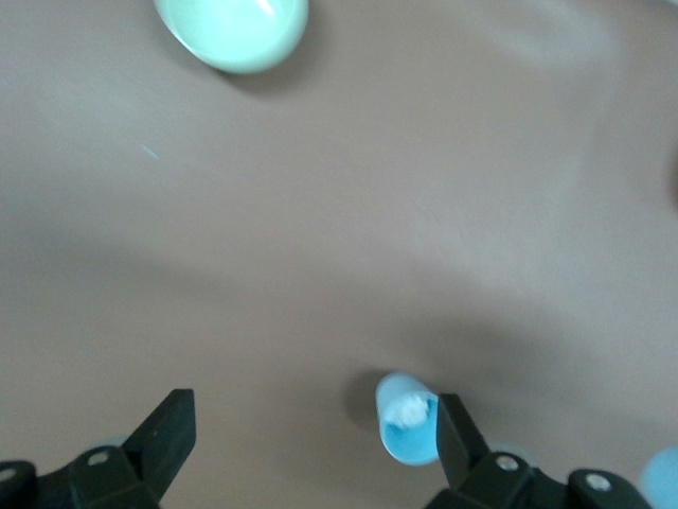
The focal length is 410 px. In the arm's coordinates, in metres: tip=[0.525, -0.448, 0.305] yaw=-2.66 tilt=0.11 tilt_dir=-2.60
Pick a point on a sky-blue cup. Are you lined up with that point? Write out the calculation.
Sky-blue cup: pixel (406, 403)
Where the gripper would land: (305, 292)
Offset right in the picture ≈ 0.103 m
Offset up in the picture ≈ -0.115 m
Picture right, in the arm's axes = (cos(yaw), sin(yaw)) = (cos(-2.66), sin(-2.66)) = (-0.886, -0.463)
Picture up, in the arm's axes = (-sin(yaw), cos(yaw)) = (0.463, -0.886)
Move = offset right × picture right + offset up × picture up = 0.103 × (-0.886, -0.463) + (-0.115) × (0.463, -0.886) = (-0.145, 0.054) m
New position = tip + move = (0.525, -0.448) + (-0.145, 0.054) = (0.380, -0.394) m
Length of the move = √((-0.145)² + 0.054²) = 0.155 m
Lined up (within 0.02 m)? 0.155 ≥ 0.02, so no
